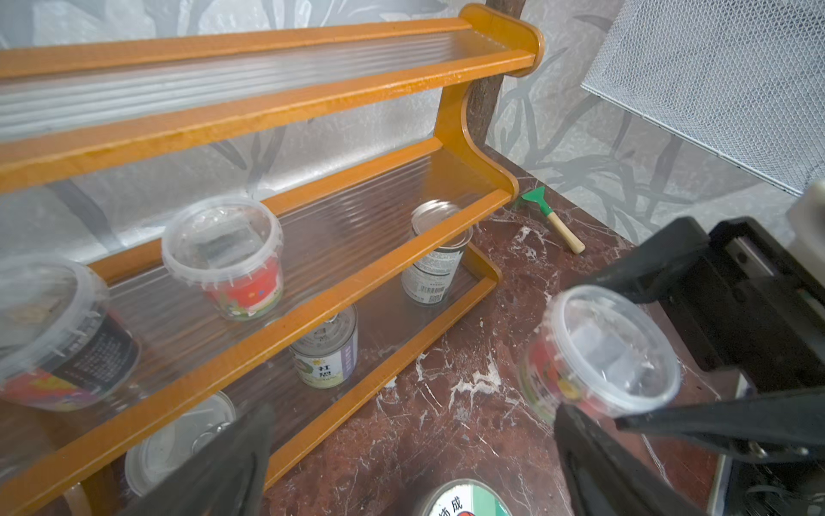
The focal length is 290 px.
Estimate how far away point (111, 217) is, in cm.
41.1
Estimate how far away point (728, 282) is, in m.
0.165
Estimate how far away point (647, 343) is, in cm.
16.4
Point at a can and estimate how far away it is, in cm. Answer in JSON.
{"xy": [325, 351], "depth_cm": 27.5}
